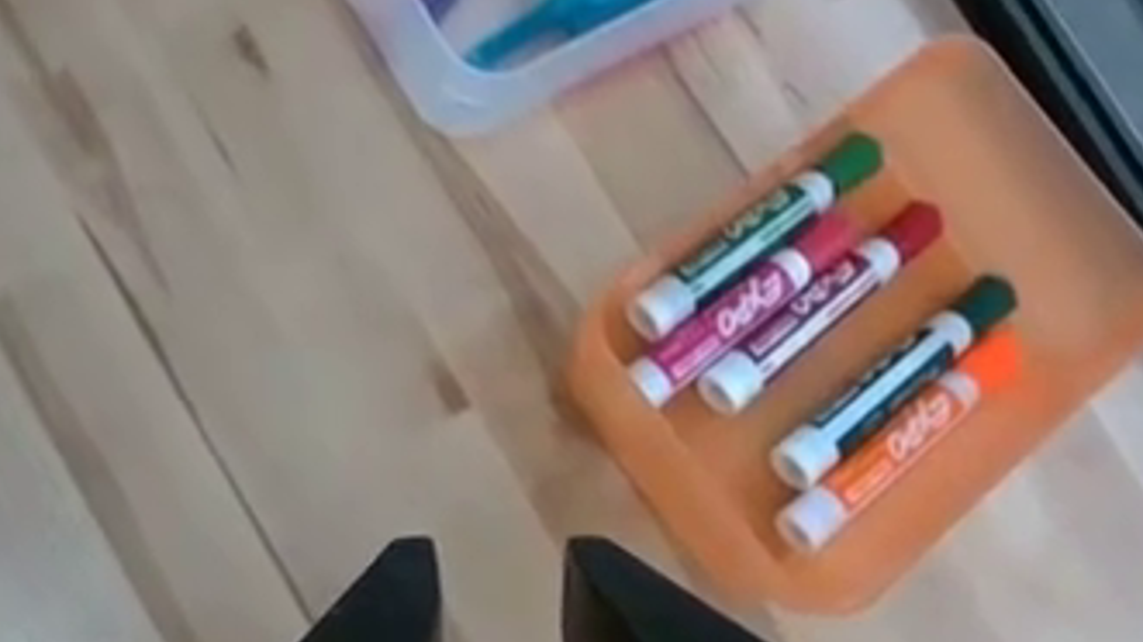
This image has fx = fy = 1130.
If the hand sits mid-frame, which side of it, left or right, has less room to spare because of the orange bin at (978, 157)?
right
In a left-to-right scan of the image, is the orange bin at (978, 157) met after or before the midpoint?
after
